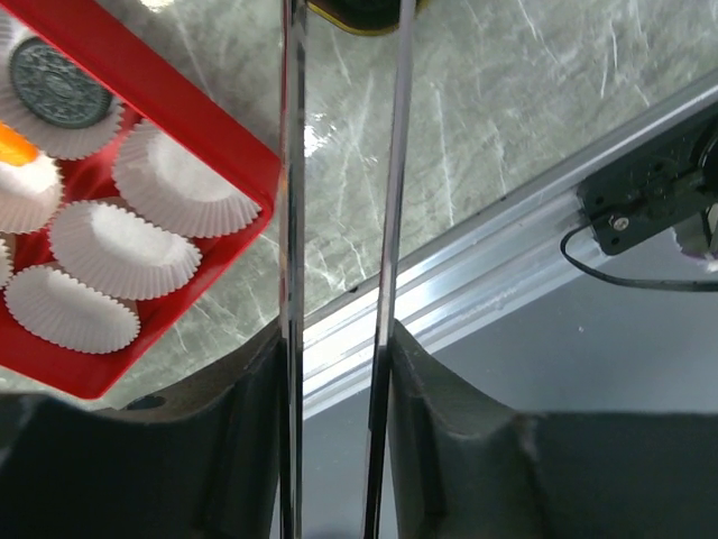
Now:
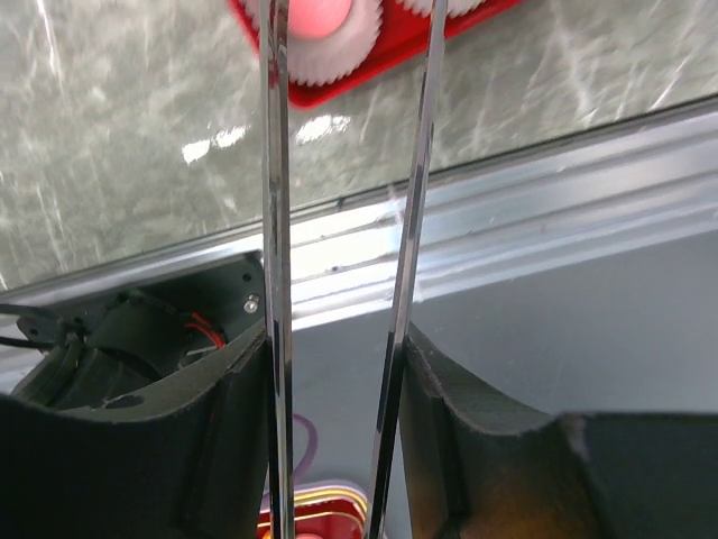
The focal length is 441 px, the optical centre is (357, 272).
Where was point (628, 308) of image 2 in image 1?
[473, 381]
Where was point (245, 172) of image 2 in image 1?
[121, 389]
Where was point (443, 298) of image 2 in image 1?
[314, 416]
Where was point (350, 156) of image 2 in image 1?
[184, 360]
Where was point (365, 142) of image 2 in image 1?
[188, 349]
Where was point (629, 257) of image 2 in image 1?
[446, 352]
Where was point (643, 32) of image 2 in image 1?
[342, 226]
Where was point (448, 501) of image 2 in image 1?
on the gripper
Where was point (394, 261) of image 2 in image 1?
hidden
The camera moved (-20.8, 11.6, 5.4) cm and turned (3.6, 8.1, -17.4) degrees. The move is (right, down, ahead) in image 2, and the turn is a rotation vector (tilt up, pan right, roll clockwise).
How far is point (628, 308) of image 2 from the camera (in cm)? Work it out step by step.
In image 1: (473, 381)
Lens distortion: small
Corrected for the turn = (473, 381) rotated by (-3.6, -8.1, 17.4) degrees = (369, 428)
Disparity in x = 369 − 628 = -259 px
Pixels from centre = 369 − 357 = 12 px
Depth = (focal length × move right − pixels from centre × move ahead) ÷ disparity = (441 × (-20.8) − 12 × 5.4) ÷ (-259) = (-9172.8 − 64.8) ÷ (-259) = -9237.6 ÷ (-259) = 35.7 cm
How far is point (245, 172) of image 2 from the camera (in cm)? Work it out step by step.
In image 1: (121, 389)
Lens distortion: small
Corrected for the turn = (121, 389) rotated by (-3.6, -8.1, 17.4) degrees = (-3, 337)
Disparity in x = -3 − 245 = -248 px
Pixels from centre = -3 − 357 = -360 px
Depth = (focal length × move right − pixels from centre × move ahead) ÷ disparity = (441 × (-20.8) − (-360) × 5.4) ÷ (-248) = (-9172.8 − (-1944)) ÷ (-248) = -7228.8 ÷ (-248) = 29.1 cm
